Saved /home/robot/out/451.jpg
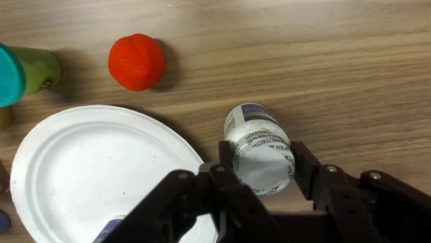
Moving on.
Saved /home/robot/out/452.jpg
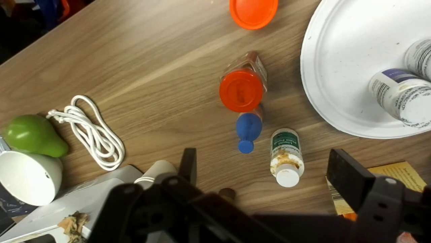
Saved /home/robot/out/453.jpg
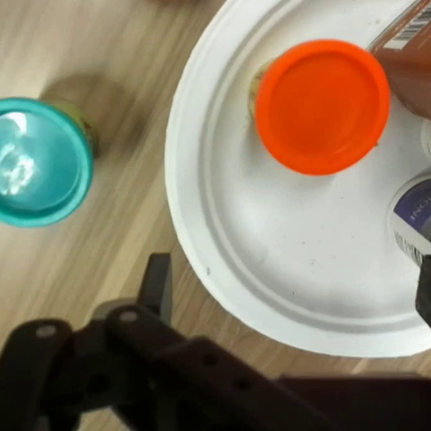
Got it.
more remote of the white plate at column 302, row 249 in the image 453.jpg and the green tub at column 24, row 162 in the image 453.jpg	The white plate
